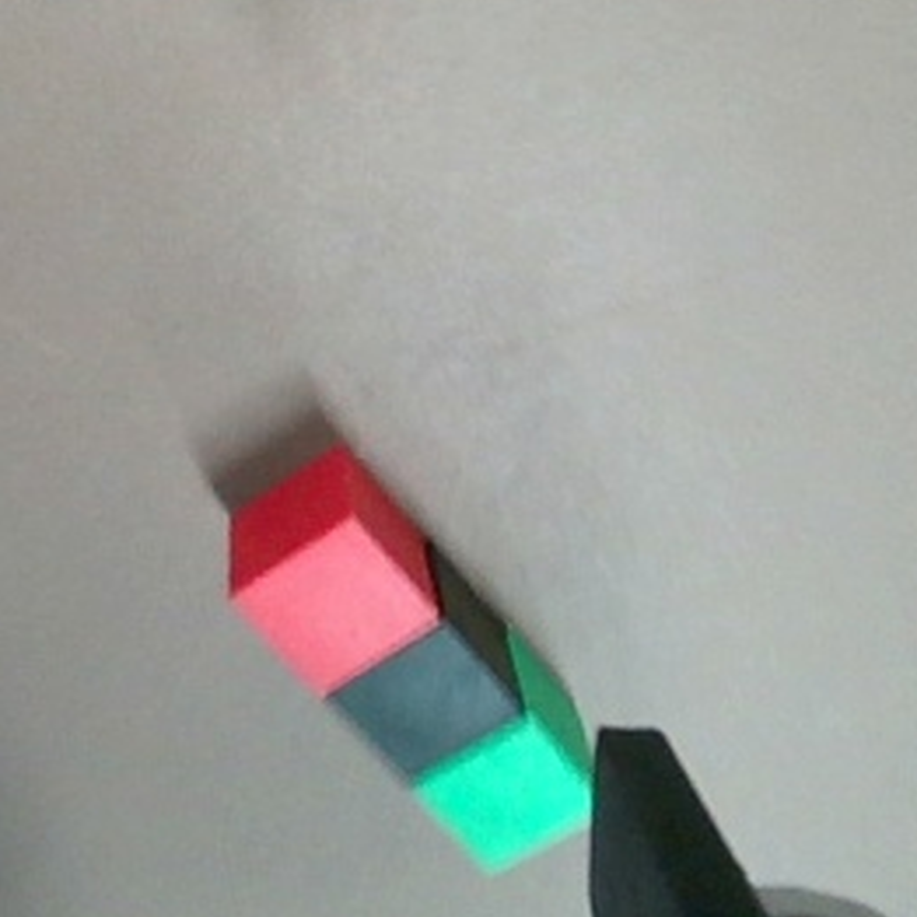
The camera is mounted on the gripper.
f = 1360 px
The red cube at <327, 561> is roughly 4.1 centimetres across.
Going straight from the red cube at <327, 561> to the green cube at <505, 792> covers 7.4 centimetres.
